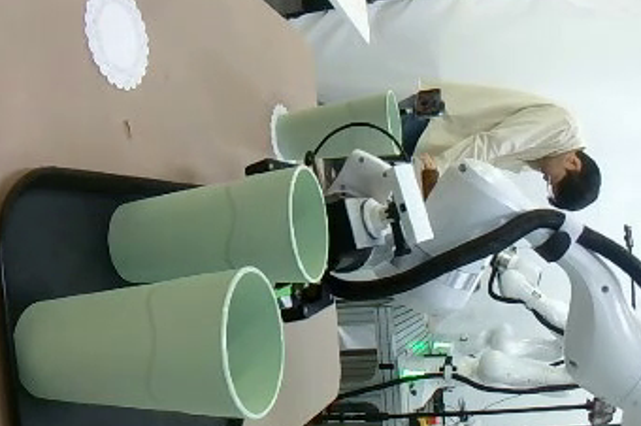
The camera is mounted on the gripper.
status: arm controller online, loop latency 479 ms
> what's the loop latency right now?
479 ms
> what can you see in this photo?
three pale green cups, a dark tray, white round doilies, a table, white robot arms with black cables, and a person in a light shirt.
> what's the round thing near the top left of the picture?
a white scalloped doily or coaster
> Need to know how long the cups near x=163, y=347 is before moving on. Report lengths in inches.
About 6.7 in.
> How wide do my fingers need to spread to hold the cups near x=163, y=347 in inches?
About 2.9 in.
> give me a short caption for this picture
a robot arm works beside pale green cups on a table while a person leans over in the background.
